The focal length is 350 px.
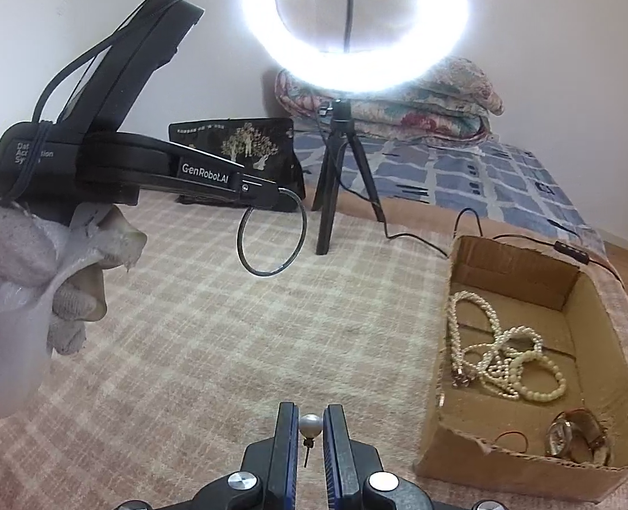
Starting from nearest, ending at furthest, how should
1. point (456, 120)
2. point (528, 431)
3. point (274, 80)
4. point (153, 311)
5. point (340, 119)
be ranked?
point (528, 431)
point (153, 311)
point (340, 119)
point (456, 120)
point (274, 80)

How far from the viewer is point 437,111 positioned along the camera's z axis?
105.5cm

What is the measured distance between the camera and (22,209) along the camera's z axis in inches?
4.31

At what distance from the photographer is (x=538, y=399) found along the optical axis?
24.2 centimetres

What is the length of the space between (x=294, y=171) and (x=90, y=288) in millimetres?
436

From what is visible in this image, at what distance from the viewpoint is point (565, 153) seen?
1310 mm

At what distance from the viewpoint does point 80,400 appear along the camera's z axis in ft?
0.809

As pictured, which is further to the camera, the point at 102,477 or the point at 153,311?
the point at 153,311

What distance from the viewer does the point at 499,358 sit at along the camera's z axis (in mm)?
289

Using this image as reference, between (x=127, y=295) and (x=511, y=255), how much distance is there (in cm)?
45.1

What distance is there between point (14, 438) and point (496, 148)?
63.30 inches

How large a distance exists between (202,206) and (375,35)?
0.393 m

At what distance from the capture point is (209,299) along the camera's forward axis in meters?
0.371

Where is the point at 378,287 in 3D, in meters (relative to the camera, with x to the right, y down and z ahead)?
(0.072, 0.035, 0.391)

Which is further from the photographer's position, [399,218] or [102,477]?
[399,218]

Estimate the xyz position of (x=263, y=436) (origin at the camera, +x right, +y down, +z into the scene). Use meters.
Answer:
(-0.037, 0.131, 0.231)

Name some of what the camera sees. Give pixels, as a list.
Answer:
- pearl stud earring (310, 425)
- bangle (272, 241)

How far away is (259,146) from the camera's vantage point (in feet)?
1.768
